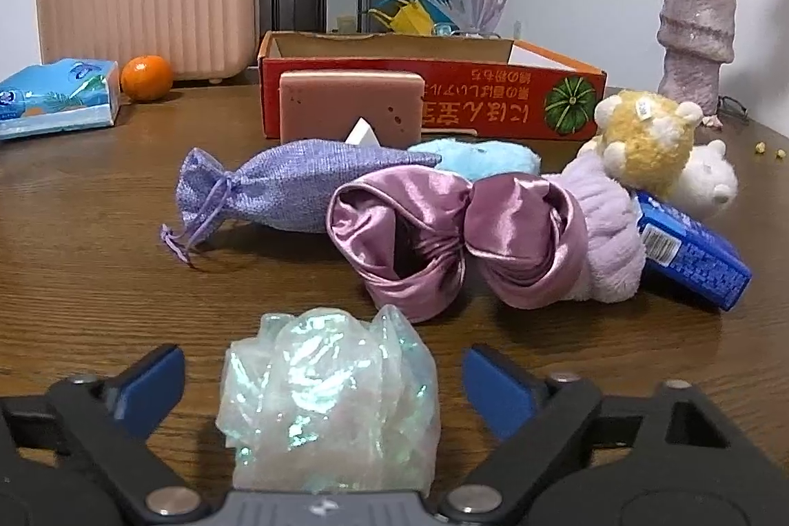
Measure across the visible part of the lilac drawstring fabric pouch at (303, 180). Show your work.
True size ≈ 12.9 cm
Edges: (178, 208), (428, 153)
Size in pixels = sqrt((428 - 178)^2 + (208 - 153)^2) = 256 px
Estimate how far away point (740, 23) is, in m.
0.680
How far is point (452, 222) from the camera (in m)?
0.208
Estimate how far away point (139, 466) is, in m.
0.066
